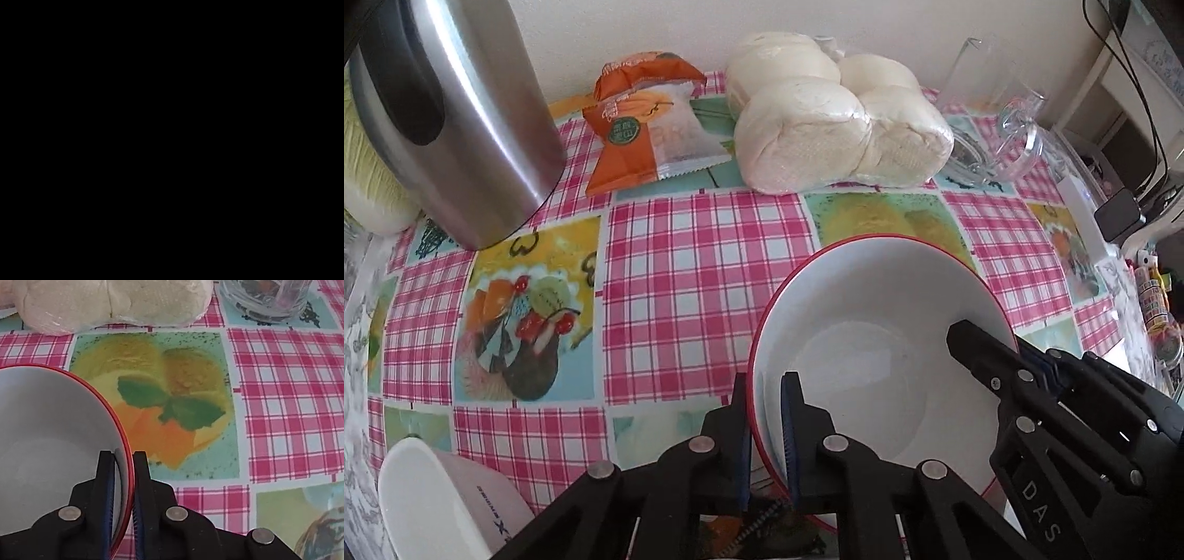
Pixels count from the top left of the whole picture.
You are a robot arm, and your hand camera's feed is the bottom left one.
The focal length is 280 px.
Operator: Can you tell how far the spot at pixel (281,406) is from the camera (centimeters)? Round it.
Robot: Approx. 18 centimeters
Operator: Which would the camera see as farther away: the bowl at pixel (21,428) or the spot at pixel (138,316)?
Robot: The spot at pixel (138,316)
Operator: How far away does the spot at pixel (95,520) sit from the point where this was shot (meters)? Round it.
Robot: Approx. 0.08 meters
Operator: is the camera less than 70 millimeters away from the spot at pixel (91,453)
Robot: No
